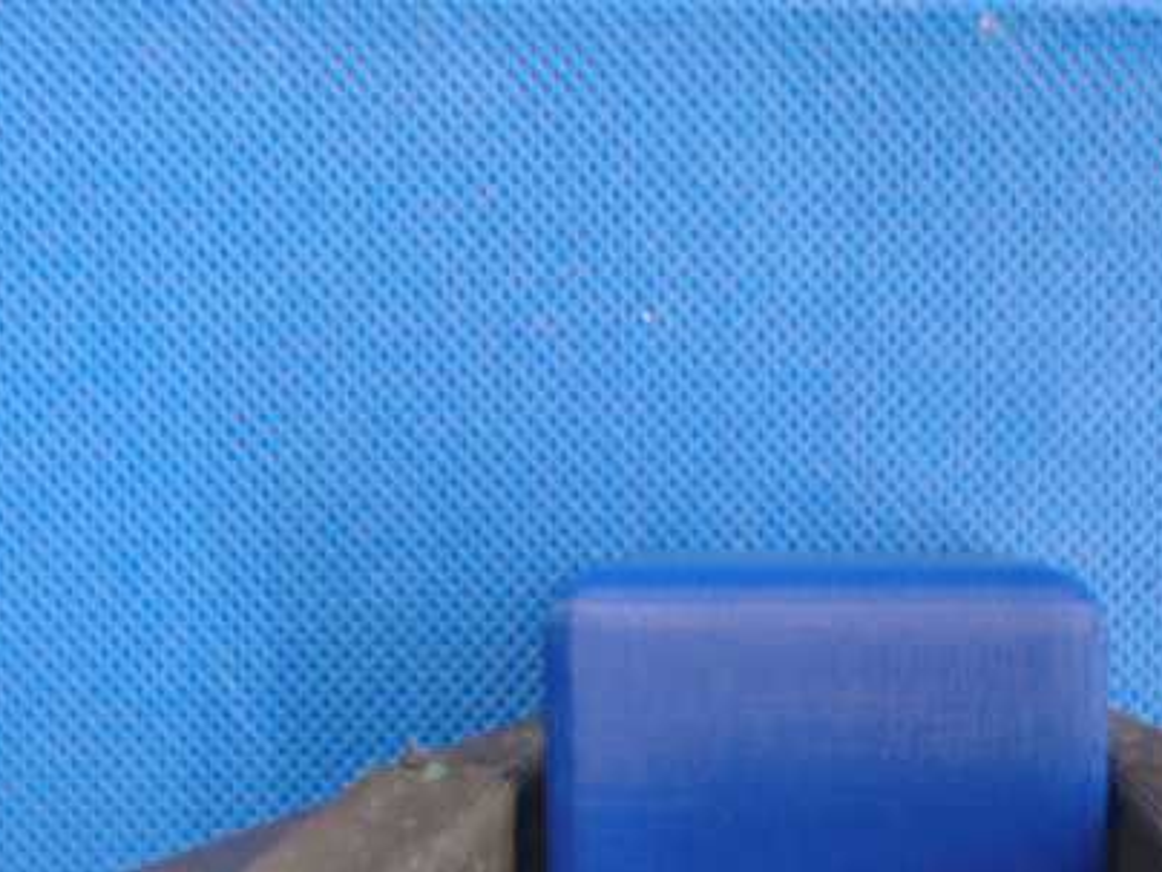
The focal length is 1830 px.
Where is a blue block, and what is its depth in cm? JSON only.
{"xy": [826, 775], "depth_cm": 12.7}
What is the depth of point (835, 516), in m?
0.14
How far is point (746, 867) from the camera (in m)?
0.13
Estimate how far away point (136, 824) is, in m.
0.15
